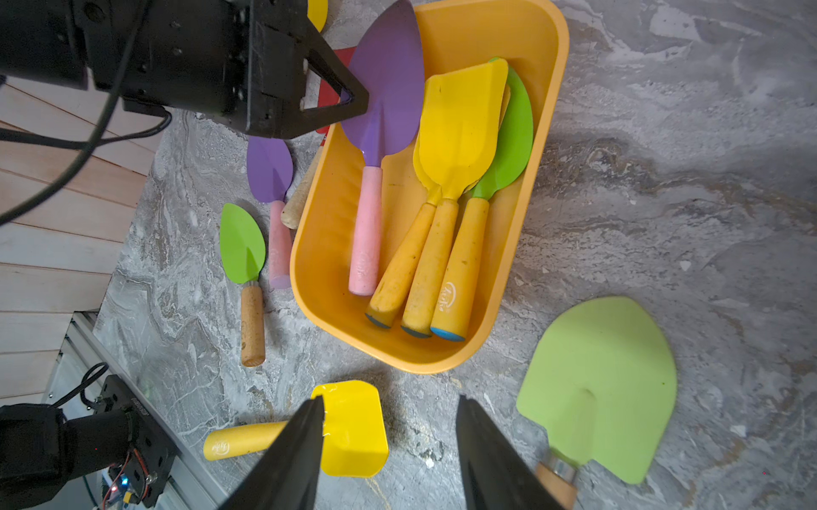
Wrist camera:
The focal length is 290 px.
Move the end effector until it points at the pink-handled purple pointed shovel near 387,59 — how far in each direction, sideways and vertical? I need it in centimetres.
left by 0.6; up by 11.4
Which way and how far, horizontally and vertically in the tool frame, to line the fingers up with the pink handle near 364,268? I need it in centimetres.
left by 2.5; down by 3.1
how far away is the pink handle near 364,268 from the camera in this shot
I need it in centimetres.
24.0
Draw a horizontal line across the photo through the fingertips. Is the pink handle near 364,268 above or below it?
Above
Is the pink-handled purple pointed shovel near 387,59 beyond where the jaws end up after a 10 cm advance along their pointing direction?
Yes
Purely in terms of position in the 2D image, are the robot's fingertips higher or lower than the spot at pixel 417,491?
Higher
